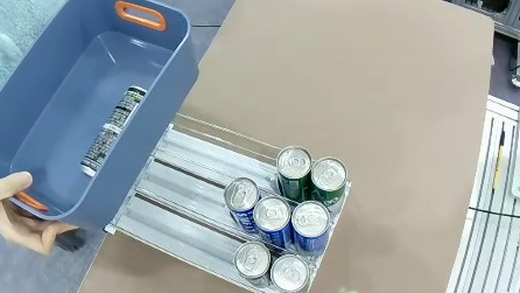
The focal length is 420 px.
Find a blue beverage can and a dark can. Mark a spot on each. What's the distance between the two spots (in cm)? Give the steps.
Blue beverage can: at (273, 209), depth: about 57.3 cm
Dark can: at (241, 192), depth: about 59.4 cm
Difference in the image plane: about 4.8 cm
Depth difference = 59.4 - 57.3 = 2.1 cm
Straight-line distance = sqrt(difference in the image plane^2 + depth difference^2) = sqrt(4.8^2 + 2.1^2) = 5.2 cm
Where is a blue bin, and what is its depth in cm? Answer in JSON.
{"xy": [110, 42], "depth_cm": 58.5}
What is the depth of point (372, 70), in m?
0.791
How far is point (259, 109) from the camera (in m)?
0.801
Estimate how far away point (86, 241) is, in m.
1.743
